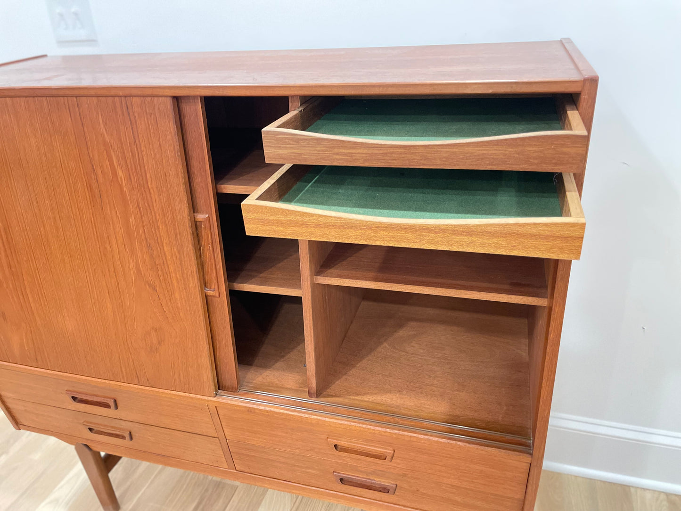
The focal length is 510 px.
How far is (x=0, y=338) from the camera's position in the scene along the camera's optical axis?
3.50 ft

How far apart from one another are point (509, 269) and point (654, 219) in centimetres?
52

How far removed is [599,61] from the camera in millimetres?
1021

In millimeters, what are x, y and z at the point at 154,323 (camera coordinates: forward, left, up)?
(919, 336, -122)

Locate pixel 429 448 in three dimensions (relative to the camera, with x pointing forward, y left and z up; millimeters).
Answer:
(873, -152, -331)

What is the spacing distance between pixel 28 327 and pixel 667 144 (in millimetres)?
1357

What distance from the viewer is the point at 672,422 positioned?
1.34 metres

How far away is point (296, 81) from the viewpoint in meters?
0.70

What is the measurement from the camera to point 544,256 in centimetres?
58

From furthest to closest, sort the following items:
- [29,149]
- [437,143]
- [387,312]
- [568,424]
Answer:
[568,424] > [387,312] > [29,149] > [437,143]

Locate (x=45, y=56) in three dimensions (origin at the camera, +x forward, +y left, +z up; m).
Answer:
(1.18, 0.69, 0.46)

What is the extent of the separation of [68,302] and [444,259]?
701 millimetres

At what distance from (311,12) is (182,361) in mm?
781

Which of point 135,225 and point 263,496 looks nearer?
point 135,225

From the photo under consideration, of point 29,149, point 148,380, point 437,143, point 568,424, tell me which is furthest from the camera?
point 568,424

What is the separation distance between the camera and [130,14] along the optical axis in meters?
1.23

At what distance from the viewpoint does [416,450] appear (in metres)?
0.88

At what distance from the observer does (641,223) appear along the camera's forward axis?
1.14 m

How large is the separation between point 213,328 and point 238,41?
0.68 metres

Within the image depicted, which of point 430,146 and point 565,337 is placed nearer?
point 430,146

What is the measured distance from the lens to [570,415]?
4.62 ft

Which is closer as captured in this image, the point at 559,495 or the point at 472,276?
the point at 472,276

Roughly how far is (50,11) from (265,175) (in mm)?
889
